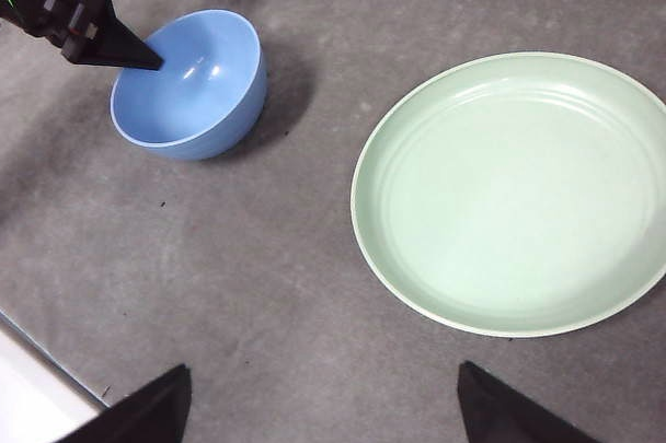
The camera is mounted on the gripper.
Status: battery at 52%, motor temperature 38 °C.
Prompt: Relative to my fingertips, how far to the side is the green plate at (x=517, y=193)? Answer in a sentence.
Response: That's 0.128 m right.

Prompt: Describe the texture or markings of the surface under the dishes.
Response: It looks mottled, with cloudy lighter and darker patches and a few small dark specks.

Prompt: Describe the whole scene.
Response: A blue bowl and a pale green plate rest on a grey surface, both empty of food. A dark gripper-like tool reaches into the bowl at the upper left, and two dark gripper fingers show at the bottom edge.

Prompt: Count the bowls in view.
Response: Just one.

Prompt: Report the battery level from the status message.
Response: The battery is at 52%.

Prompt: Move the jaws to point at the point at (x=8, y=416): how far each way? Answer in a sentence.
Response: Move the gripper 0.249 m left and 0.183 m down.

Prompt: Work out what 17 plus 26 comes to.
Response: 17 plus 26 is 43.

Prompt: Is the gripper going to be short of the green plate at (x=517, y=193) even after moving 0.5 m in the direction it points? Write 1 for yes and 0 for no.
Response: 0

